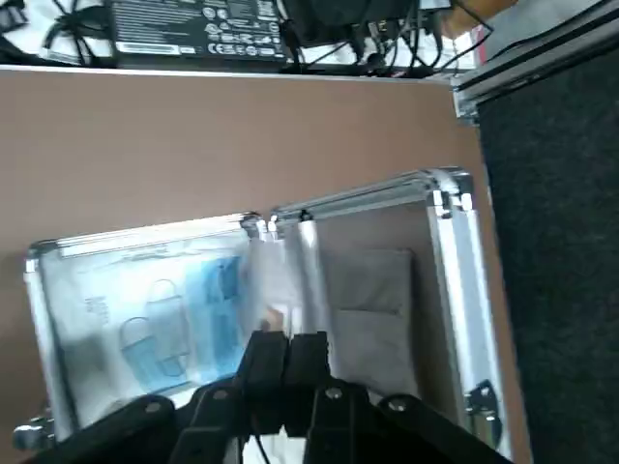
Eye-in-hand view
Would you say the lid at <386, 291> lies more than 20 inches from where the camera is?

nope

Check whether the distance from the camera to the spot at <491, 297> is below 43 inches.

yep

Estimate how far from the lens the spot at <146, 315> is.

10.9 inches

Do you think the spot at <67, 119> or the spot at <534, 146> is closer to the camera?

the spot at <67, 119>

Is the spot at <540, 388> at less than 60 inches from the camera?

yep

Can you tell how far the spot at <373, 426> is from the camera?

3.7 inches

